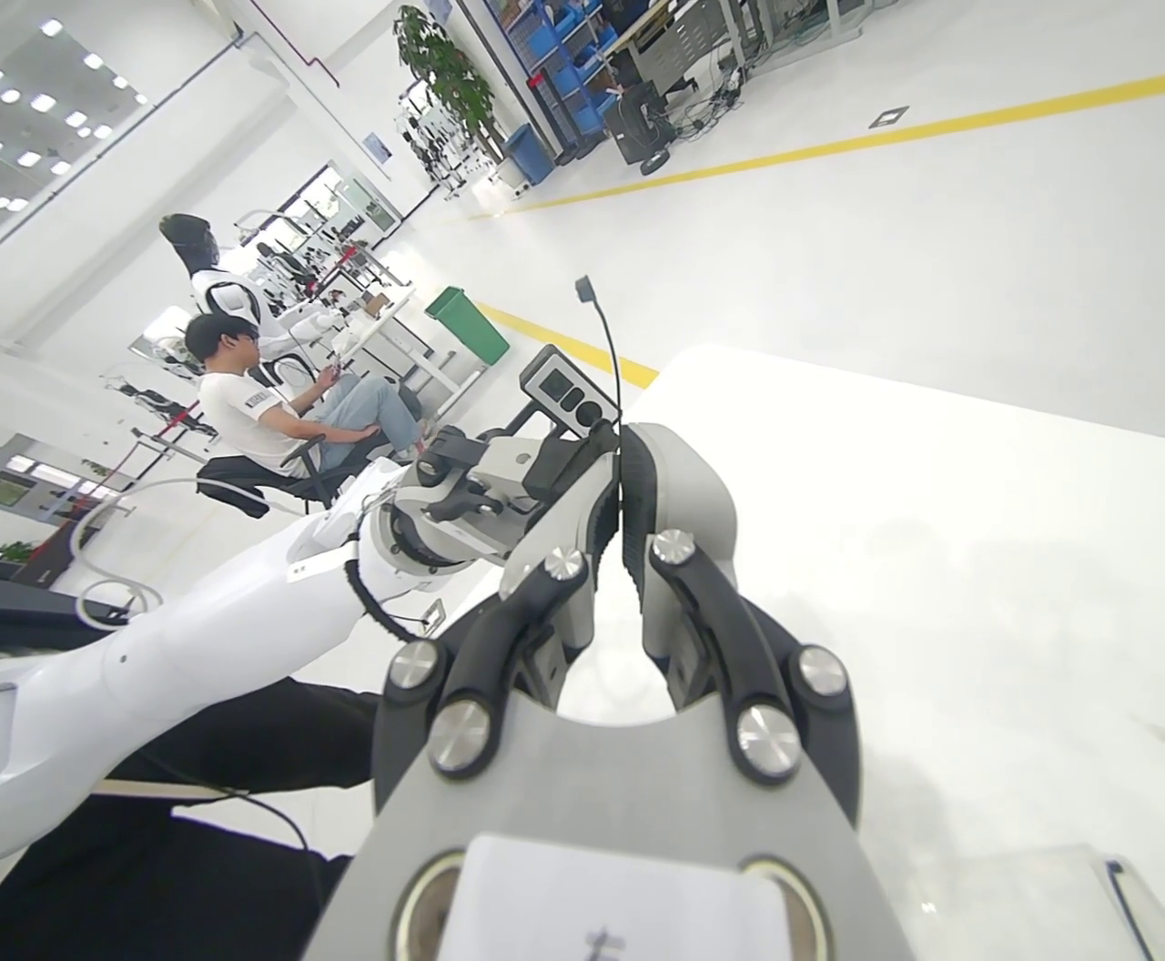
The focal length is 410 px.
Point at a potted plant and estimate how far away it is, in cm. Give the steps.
Position in the image: (426, 48)
Edge pixels: (437, 96), (472, 64)
Span in pixels = √((472 − 437)² + (96 − 64)²) = 47 px
True span ≈ 50.1 cm
Depth = focal length × true span / span in pixels = 410 × 50.1 / 47 = 437.0 cm
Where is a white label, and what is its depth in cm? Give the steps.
Position in the image: (528, 899)
Edge pixels: (455, 897), (782, 897)
Span in pixels = 782 − 455 = 327 px
True span ≈ 3.6 cm
Depth = focal length × true span / span in pixels = 410 × 3.6 / 327 = 4.5 cm
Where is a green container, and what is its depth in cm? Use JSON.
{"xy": [450, 308], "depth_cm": 241.8}
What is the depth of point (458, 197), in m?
5.737
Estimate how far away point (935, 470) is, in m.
0.341
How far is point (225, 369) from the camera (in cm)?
169.2
